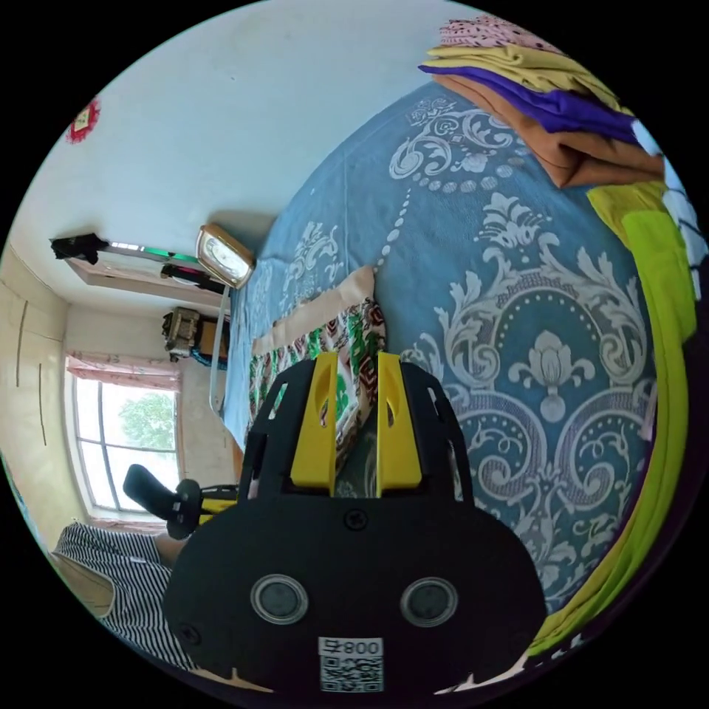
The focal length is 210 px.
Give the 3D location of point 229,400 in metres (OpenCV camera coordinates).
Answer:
(-0.825, 0.258, 1.168)

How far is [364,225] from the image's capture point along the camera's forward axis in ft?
1.128

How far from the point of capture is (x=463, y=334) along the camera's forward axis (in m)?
0.193

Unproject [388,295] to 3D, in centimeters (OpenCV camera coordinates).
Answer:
(4.3, -9.0, 27.8)

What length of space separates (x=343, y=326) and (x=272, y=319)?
44.1 cm

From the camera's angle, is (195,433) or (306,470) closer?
(306,470)

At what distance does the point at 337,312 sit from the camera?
350 mm

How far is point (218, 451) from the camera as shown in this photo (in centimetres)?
309.2

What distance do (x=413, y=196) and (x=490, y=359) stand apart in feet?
0.894

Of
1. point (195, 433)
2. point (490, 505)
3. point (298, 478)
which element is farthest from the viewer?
point (195, 433)

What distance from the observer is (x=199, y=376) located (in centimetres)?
301.9

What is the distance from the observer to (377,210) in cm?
32.1

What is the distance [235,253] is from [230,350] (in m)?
0.658

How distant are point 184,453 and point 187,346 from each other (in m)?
1.965

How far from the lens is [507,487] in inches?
5.37

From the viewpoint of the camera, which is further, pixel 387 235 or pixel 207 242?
pixel 207 242

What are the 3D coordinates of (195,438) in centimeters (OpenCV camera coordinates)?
(-283.9, 136.1, 280.9)

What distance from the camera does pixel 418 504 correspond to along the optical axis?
4.8cm

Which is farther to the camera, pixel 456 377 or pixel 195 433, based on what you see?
pixel 195 433

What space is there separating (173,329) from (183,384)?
3.948 ft

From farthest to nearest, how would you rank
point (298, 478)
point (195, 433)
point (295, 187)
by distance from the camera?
1. point (195, 433)
2. point (295, 187)
3. point (298, 478)

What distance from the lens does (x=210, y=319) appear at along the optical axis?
2622 millimetres

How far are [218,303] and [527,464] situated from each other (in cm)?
298.9
